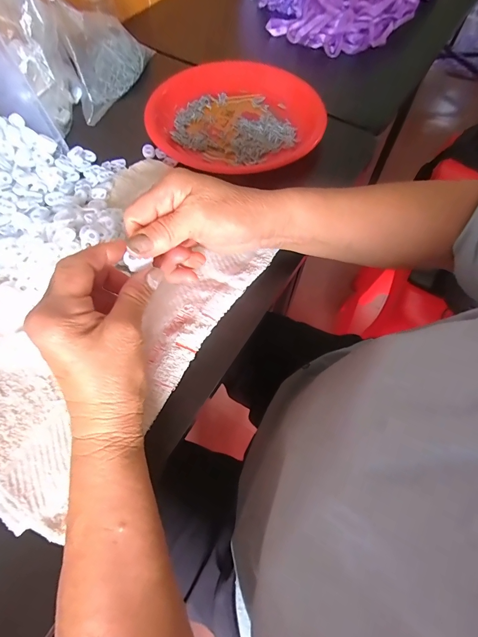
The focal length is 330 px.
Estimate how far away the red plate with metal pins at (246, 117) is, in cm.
43.2
